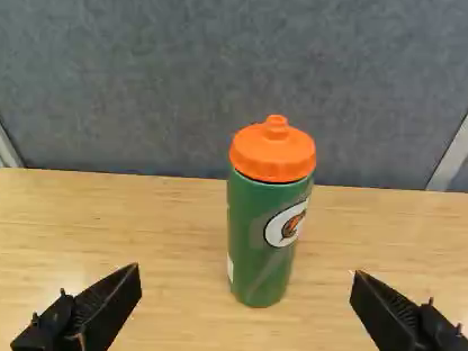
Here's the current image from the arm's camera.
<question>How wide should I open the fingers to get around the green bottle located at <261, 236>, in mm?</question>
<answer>69 mm, roughly.</answer>
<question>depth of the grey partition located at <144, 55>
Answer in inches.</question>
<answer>Depth: 15.9 in.</answer>
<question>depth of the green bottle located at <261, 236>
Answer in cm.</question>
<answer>Estimated at 23.4 cm.</answer>
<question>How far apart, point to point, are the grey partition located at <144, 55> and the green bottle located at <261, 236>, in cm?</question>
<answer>approx 35.2 cm</answer>
